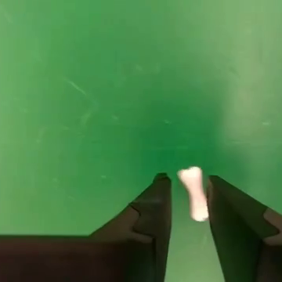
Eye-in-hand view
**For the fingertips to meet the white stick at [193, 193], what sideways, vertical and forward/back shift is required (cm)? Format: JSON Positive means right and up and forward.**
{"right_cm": 0.4, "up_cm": -1.7, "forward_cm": 2.0}

